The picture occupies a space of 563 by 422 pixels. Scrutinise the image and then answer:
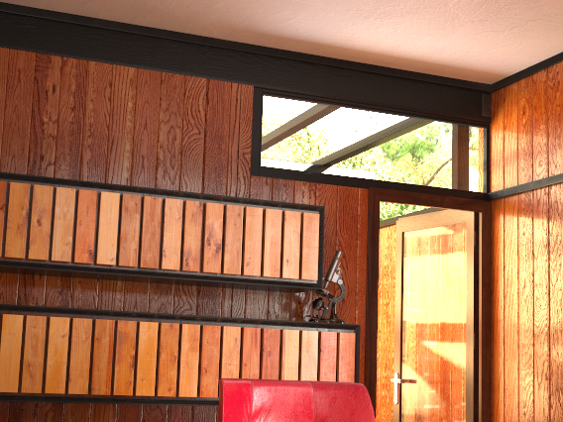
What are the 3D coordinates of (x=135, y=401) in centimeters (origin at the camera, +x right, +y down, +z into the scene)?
(-62, 80, 365)

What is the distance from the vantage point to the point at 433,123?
4806 mm

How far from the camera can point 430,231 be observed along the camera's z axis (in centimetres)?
516

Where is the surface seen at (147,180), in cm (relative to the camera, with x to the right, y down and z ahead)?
(-63, -14, 412)

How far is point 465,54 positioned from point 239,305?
1691 mm

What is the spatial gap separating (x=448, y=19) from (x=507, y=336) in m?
1.66

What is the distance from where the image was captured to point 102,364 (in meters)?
3.60

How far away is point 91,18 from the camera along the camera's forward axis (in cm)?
410

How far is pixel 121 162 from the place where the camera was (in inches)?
161

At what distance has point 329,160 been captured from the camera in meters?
4.53

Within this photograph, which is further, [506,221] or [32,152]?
[506,221]

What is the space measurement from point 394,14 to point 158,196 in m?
1.34

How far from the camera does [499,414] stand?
4591mm

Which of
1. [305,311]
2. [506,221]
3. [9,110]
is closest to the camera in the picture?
[9,110]

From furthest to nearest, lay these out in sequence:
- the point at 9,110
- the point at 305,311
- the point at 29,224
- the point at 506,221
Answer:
the point at 506,221
the point at 305,311
the point at 9,110
the point at 29,224

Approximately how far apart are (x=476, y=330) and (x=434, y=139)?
1.05 m

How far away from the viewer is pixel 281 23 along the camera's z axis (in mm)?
4124

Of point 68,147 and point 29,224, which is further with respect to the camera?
point 68,147

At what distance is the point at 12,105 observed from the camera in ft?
12.9

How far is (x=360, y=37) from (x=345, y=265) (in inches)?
44.4

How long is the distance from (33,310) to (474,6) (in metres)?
2.28

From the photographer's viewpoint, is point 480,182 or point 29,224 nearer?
point 29,224

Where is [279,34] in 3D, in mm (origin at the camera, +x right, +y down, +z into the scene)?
(-14, -850, 4260)
